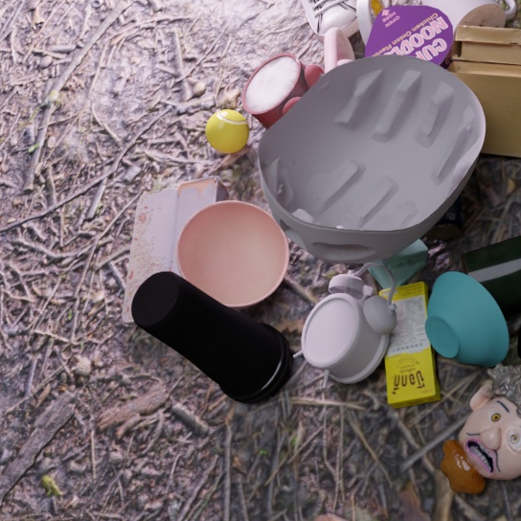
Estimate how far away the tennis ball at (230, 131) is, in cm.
131.6
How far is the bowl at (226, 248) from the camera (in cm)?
118.6
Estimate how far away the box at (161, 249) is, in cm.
127.6
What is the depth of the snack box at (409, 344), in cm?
107.6
